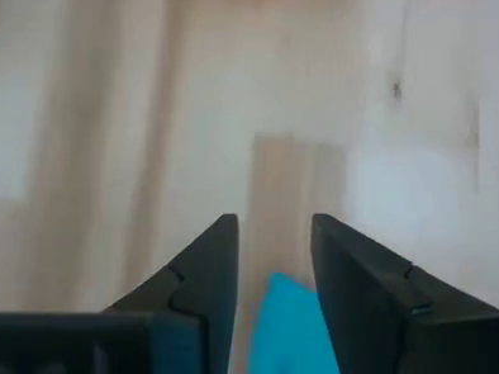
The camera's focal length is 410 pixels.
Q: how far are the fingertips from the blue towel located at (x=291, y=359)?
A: roughly 6.4 centimetres
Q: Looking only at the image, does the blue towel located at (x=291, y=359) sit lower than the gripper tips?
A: yes
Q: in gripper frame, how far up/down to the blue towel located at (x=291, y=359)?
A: down by 6.1 centimetres
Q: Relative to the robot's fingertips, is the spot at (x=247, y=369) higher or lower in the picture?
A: lower
